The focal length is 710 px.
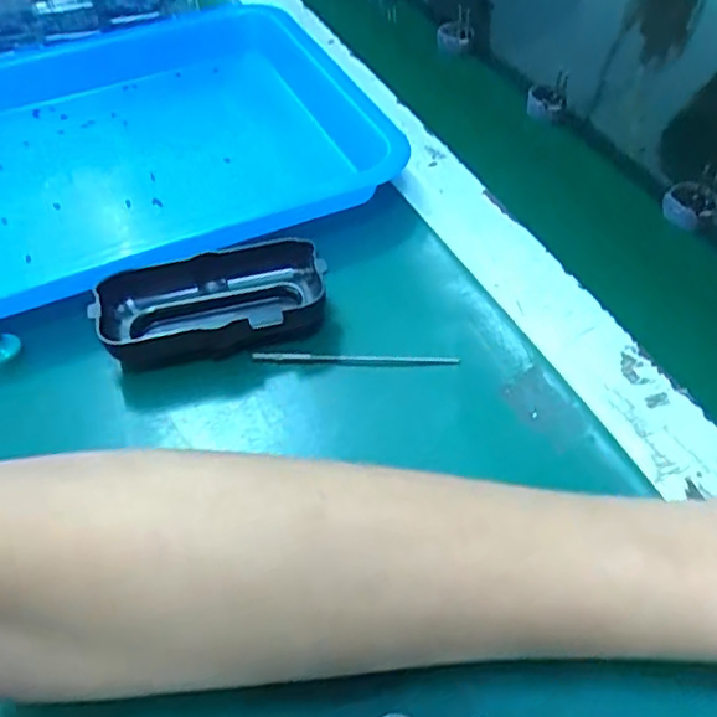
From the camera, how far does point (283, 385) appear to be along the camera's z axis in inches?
13.65

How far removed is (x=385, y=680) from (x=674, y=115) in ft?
4.02

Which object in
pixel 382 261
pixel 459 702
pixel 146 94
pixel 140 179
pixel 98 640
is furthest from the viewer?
pixel 146 94

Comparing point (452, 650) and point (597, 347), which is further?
point (597, 347)

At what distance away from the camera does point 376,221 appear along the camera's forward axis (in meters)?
0.42

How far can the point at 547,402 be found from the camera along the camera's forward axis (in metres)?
0.31

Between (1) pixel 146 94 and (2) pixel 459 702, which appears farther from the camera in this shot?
(1) pixel 146 94

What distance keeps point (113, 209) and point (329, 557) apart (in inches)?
12.71

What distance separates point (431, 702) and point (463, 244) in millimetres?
243

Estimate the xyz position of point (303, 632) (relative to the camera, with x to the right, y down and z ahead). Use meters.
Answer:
(-0.014, 0.072, 0.187)

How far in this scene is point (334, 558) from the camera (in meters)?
0.18

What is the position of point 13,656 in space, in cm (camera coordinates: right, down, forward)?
(-8.9, 7.7, 18.3)

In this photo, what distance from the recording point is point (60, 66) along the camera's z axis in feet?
1.71

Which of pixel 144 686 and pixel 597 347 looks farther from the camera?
pixel 597 347

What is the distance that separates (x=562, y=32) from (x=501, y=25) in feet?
0.37

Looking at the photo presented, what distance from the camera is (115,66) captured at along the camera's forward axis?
1.754 ft

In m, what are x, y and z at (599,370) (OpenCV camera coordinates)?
(0.112, 0.005, 0.330)

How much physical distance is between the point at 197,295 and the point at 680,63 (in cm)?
109.5

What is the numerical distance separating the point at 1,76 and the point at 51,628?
46.3 centimetres

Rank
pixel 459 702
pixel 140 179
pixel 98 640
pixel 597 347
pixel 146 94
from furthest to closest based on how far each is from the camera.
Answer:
pixel 146 94 > pixel 140 179 > pixel 597 347 > pixel 459 702 > pixel 98 640

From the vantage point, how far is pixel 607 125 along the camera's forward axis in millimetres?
1334

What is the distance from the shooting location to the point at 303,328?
1.127ft

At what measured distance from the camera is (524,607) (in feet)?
0.62
